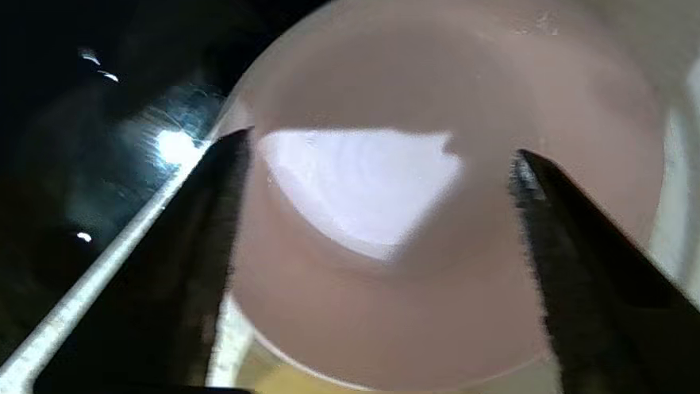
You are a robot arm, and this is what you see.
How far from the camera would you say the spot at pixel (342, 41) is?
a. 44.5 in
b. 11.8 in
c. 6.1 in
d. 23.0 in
c.
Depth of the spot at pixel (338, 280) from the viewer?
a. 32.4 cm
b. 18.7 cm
b.
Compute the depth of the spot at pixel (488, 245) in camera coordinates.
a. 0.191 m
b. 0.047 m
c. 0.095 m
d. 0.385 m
a.
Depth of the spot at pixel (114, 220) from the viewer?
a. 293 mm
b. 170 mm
b.
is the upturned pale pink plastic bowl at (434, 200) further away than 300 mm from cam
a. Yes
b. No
b.
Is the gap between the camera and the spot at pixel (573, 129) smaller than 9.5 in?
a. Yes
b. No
a.
